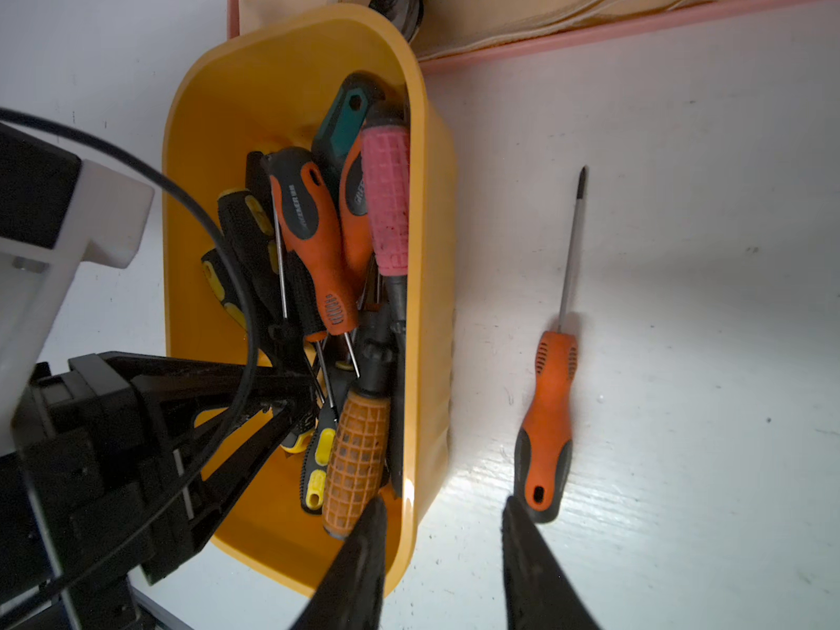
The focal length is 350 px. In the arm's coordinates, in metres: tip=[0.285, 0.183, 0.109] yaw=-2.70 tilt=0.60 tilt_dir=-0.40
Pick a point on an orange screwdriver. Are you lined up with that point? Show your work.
Orange screwdriver: pixel (540, 446)
Where the gripper would land if it went straight down: (519, 411)
Gap right in the image ≈ 0.014 m
Gap up in the image ≈ -0.007 m
Image right, in the arm's axes = (cos(yaw), sin(yaw)) = (cos(-2.70), sin(-2.70)) = (-0.904, -0.427)
Image up, in the arm's axes = (-sin(yaw), cos(yaw)) = (0.427, -0.904)
Move = gap right × image right + gap up × image up = 0.014 × (-0.904, -0.427) + (-0.007) × (0.427, -0.904) = (-0.016, 0.000) m
New position = tip + move = (0.285, 0.183) + (-0.016, 0.000) = (0.269, 0.183) m
Length of the move = √((-0.016)² + 0.000²) = 0.016 m
Lined up (within 0.02 m)? 0.016 < 0.02, so yes
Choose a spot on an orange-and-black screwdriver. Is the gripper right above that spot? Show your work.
Orange-and-black screwdriver: pixel (302, 200)
Where the gripper would land if it went straight down: (519, 411)
Gap right in the image ≈ -0.093 m
Gap up in the image ≈ 0.099 m
Image right, in the arm's axes = (cos(yaw), sin(yaw)) = (cos(-2.70), sin(-2.70)) = (-0.904, -0.427)
Image up, in the arm's axes = (-sin(yaw), cos(yaw)) = (0.427, -0.904)
Move = gap right × image right + gap up × image up = -0.093 × (-0.904, -0.427) + 0.099 × (0.427, -0.904) = (0.126, -0.050) m
New position = tip + move = (0.285, 0.183) + (0.126, -0.050) = (0.411, 0.133) m
Length of the move = √(0.126² + (-0.050)²) = 0.136 m
Lined up (within 0.02 m)? 0.136 ≥ 0.02, so no
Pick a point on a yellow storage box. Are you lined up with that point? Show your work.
Yellow storage box: pixel (256, 93)
Where the gripper would land if it went straight down: (519, 411)
Gap right in the image ≈ -0.140 m
Gap up in the image ≈ 0.164 m
Image right, in the arm's axes = (cos(yaw), sin(yaw)) = (cos(-2.70), sin(-2.70)) = (-0.904, -0.427)
Image up, in the arm's axes = (-sin(yaw), cos(yaw)) = (0.427, -0.904)
Move = gap right × image right + gap up × image up = -0.140 × (-0.904, -0.427) + 0.164 × (0.427, -0.904) = (0.197, -0.088) m
New position = tip + move = (0.285, 0.183) + (0.197, -0.088) = (0.482, 0.095) m
Length of the move = √(0.197² + (-0.088)²) = 0.216 m
Lined up (within 0.02 m)? 0.216 ≥ 0.02, so no
